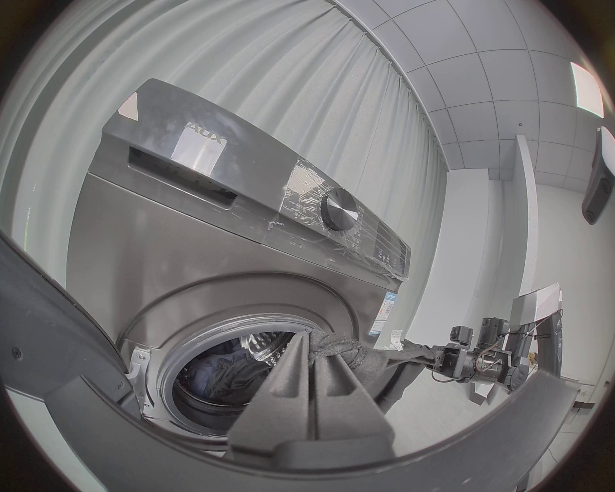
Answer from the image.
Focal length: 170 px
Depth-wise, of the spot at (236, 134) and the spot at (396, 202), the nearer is the spot at (236, 134).
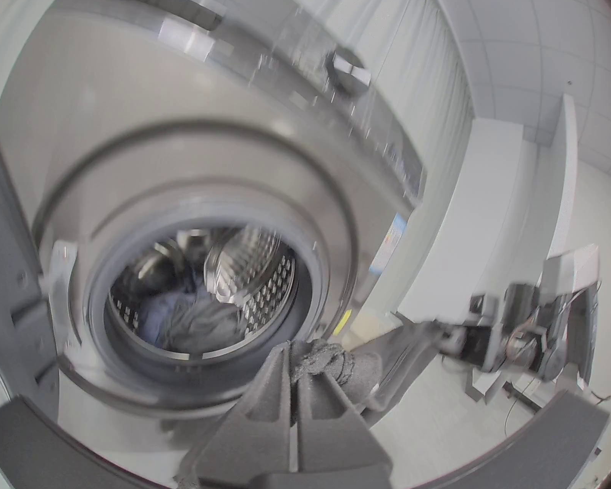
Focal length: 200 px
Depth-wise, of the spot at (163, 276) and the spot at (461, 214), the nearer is the spot at (163, 276).
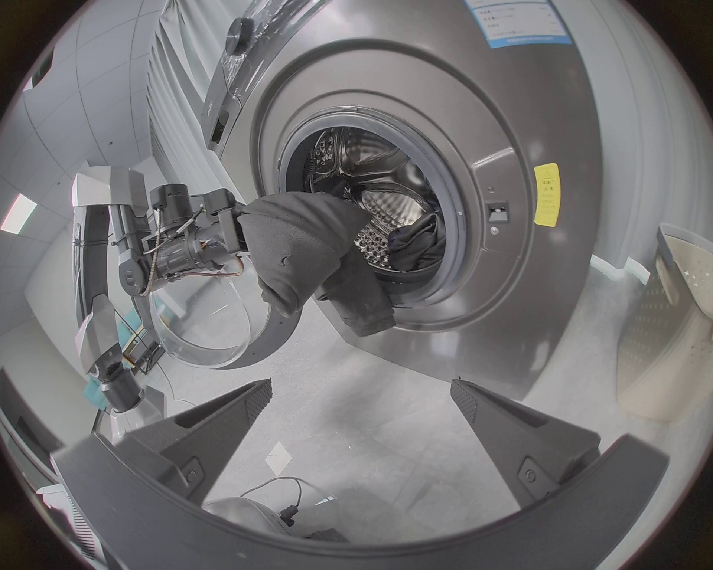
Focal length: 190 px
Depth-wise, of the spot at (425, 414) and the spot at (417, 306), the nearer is the spot at (417, 306).
